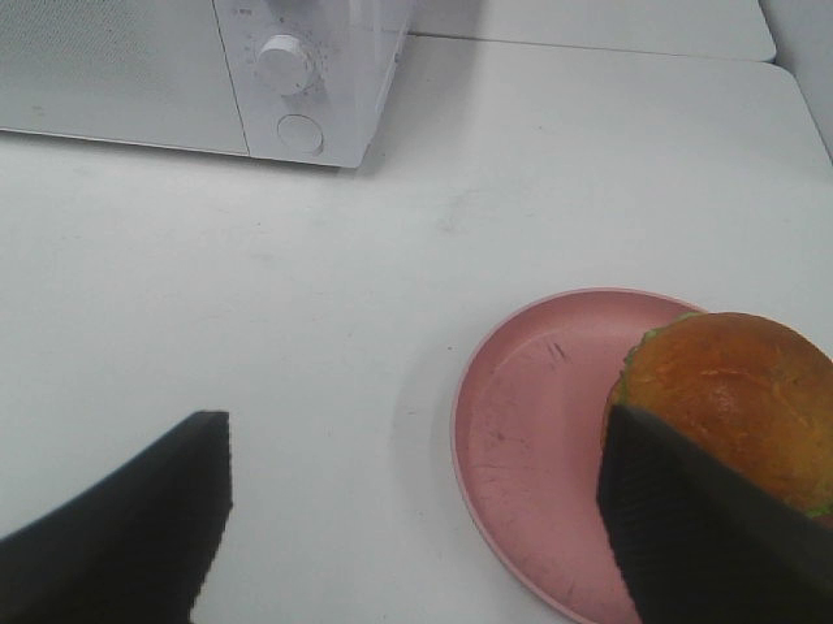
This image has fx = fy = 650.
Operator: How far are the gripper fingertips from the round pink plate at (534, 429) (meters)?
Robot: 0.278 meters.
